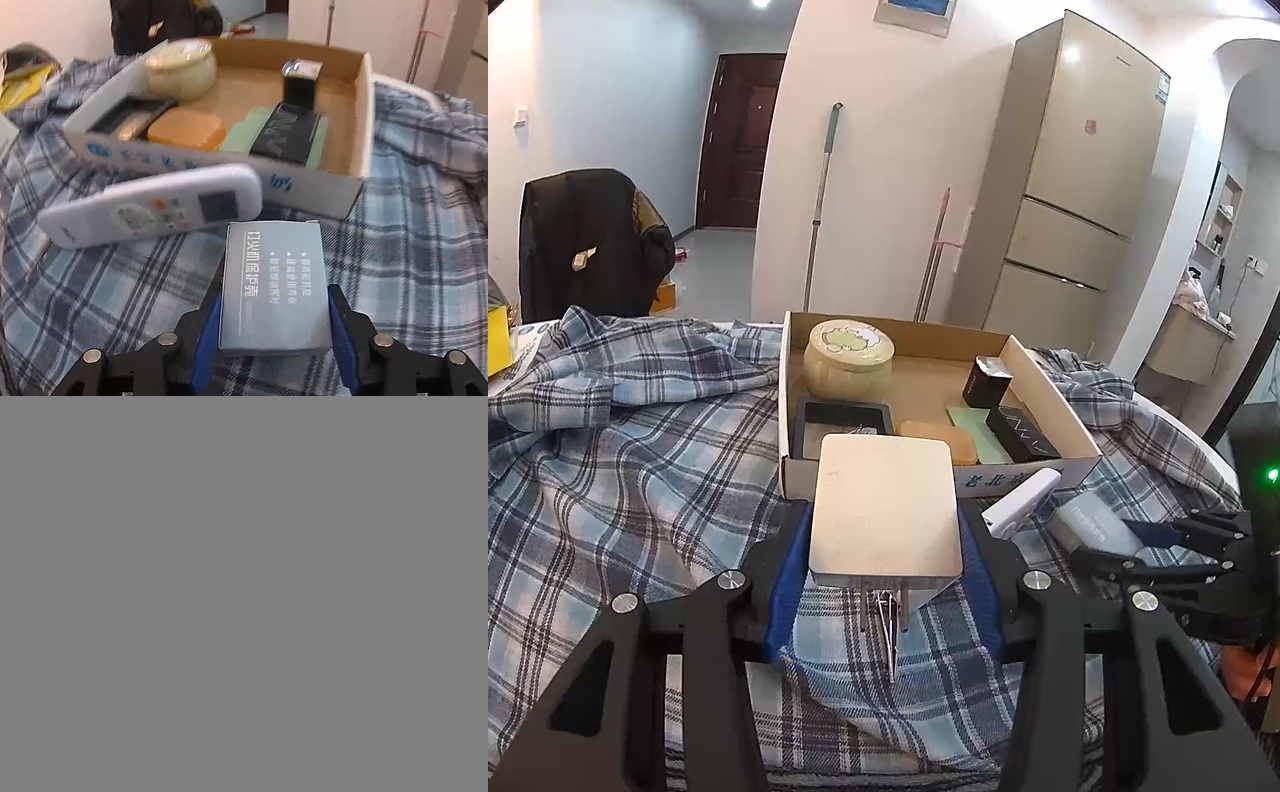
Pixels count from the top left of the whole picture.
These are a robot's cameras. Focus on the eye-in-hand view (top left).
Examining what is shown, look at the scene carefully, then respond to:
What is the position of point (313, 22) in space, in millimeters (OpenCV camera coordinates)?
(374, -1052, 1248)

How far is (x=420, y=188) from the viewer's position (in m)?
0.163

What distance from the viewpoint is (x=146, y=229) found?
0.483 feet

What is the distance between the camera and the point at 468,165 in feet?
0.475

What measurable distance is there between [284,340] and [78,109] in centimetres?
24.4

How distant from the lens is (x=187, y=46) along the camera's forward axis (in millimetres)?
234

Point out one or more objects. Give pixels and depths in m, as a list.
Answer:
- cream round jar [184, 71]: 0.222 m
- orange case [188, 130]: 0.187 m
- white remote [154, 205]: 0.133 m
- small black box [301, 84]: 0.194 m
- long black box [286, 130]: 0.165 m

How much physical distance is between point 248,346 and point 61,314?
126 millimetres

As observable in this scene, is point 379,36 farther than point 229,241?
Yes

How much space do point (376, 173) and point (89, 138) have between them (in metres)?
0.219

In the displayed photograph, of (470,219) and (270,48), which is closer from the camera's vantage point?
(470,219)

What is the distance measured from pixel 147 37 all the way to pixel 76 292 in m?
1.509

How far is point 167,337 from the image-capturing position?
76 mm

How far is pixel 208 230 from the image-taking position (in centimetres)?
15.7

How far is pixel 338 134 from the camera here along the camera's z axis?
20.0 centimetres

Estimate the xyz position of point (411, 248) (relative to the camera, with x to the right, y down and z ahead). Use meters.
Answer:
(0.101, 0.029, 0.133)

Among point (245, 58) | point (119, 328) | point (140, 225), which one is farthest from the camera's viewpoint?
point (245, 58)

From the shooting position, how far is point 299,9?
1237mm
